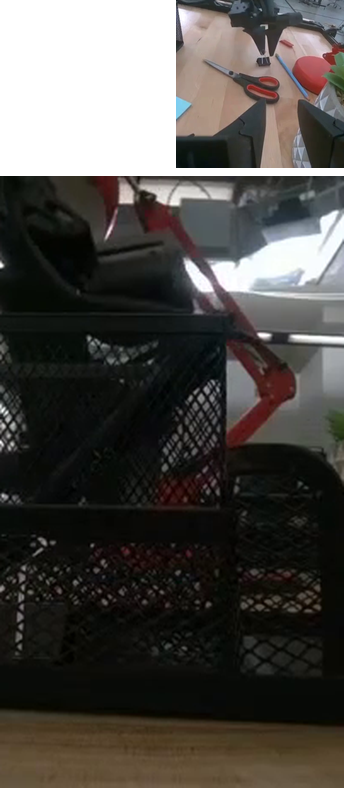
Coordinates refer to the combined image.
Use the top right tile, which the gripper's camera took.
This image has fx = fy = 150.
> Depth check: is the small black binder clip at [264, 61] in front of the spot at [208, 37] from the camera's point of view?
yes
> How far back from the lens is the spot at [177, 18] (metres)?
Maybe 0.343m.
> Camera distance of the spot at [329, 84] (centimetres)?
About 14.9cm.
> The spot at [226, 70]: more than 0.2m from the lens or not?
yes
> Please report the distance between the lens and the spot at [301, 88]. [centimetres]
It's roughly 33.1cm from the lens.
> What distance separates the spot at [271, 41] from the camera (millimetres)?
Somewhere near 360mm.
